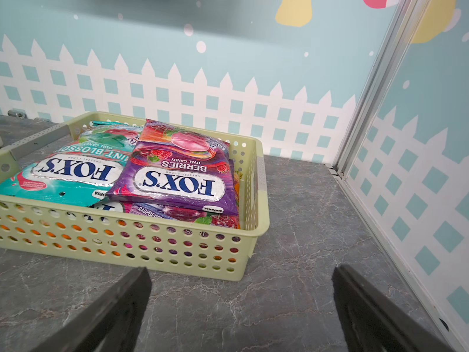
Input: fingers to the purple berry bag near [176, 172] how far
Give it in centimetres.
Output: approx 16.3 cm
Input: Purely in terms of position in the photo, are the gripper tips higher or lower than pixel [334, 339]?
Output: The gripper tips are higher in the photo.
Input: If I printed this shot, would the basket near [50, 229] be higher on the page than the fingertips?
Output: Yes.
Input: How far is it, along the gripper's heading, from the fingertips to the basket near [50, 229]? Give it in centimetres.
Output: About 8.4 cm, forward only.
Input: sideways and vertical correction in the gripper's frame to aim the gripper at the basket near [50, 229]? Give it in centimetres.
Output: Shift 18.8 cm left and 4.6 cm down.
